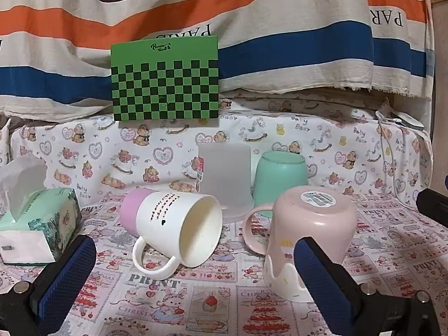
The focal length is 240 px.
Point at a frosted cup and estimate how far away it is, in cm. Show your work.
Position in the image: (224, 164)
Edges: (222, 143), (226, 221)
Size in the image = √((226 - 222)² + (221 - 143)²) = 78 px
Real size ≈ 11.6 cm
Depth = focal length × real size / size in the image = 240 × 11.6 / 78 = 35.7 cm
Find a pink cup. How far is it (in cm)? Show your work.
Position in the image: (133, 199)
Edges: (126, 229), (141, 187)
Size in the image = √((141 - 126)² + (229 - 187)²) = 45 px
Real size ≈ 5.6 cm
Depth = focal length × real size / size in the image = 240 × 5.6 / 45 = 29.9 cm
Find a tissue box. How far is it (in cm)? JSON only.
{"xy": [38, 237], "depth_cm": 21.9}
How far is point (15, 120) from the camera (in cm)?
40.4
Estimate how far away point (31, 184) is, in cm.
26.8
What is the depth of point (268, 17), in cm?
33.9
